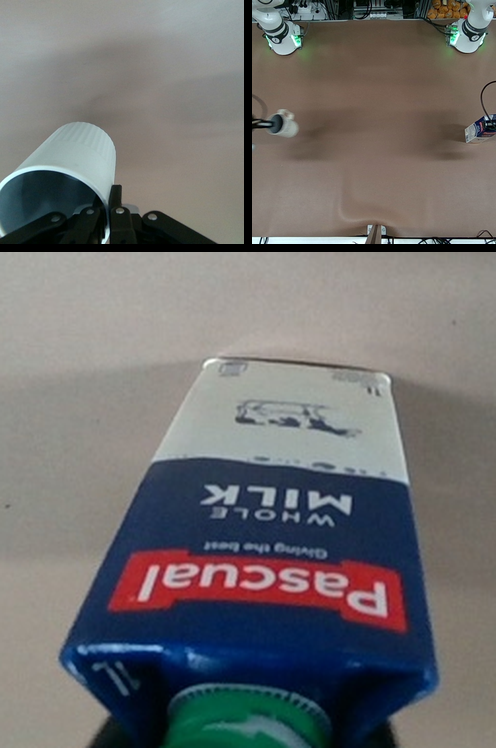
does the camera sit more than 9 cm from the milk @ <265, 564> yes
what's the real distance the milk @ <265, 564> to point <88, 340> approx 18.3 cm
From where the camera stands, is point <138, 527> or point <88, 340> closer? Point <138, 527>, it seems.
Depth check: is point <314, 358> in front of point <364, 522> from the camera's point of view? no
Okay, point <396, 338> versus point <25, 633>: which one's closer to the camera? Should be point <396, 338>.
Estimate the true distance between point <25, 633> and point <138, 527>. approx 23.0 cm
please estimate depth for point <407, 285> 28.2 cm, roughly.
Straight-line distance, point <396, 338> to point <407, 285>? Approximately 2.1 cm.
